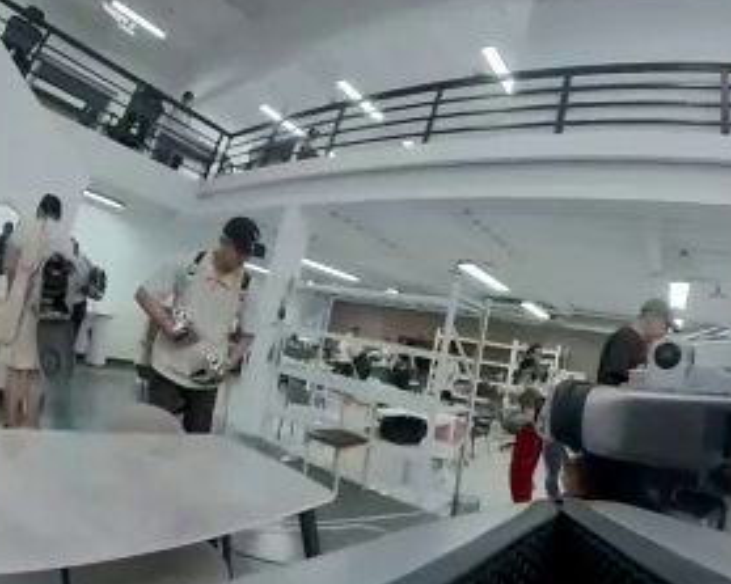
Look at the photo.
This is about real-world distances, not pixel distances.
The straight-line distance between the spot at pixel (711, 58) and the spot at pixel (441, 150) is 2.35 m.
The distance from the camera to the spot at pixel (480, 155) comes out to 2.78 m.
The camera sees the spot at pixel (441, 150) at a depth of 3.05 m.
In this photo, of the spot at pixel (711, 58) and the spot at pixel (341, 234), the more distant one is the spot at pixel (341, 234).
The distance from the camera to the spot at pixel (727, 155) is 1.60 m.
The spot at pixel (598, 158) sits 2.19 m from the camera.
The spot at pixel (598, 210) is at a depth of 2.32 m.
